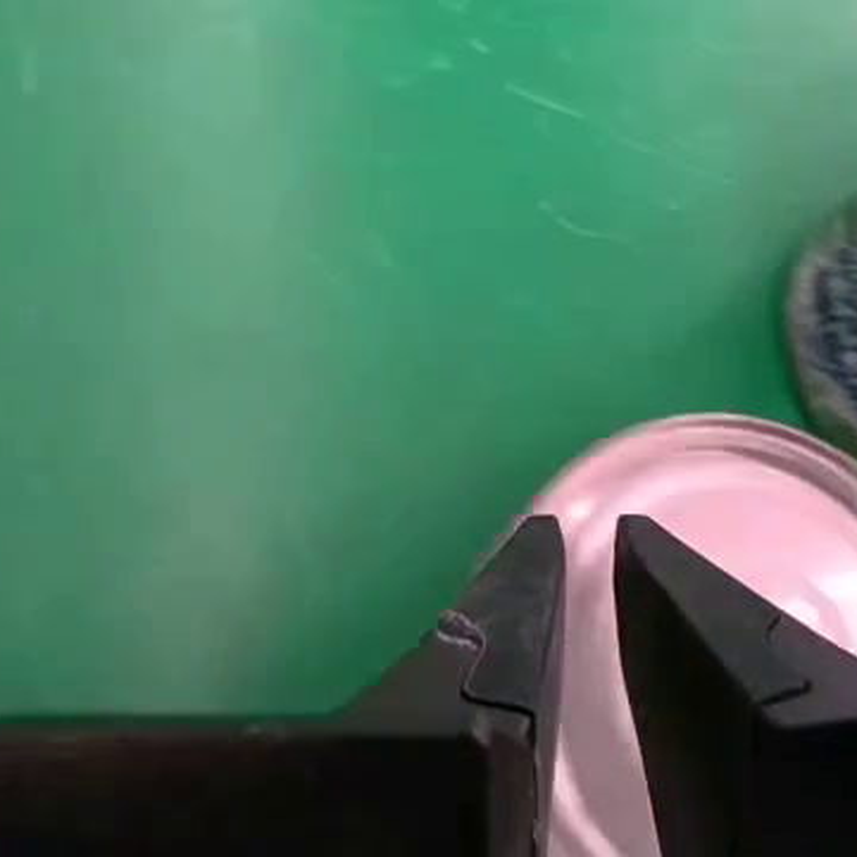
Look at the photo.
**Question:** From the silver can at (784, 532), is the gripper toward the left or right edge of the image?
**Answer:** left

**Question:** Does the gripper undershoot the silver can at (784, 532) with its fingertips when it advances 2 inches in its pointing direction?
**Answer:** nope

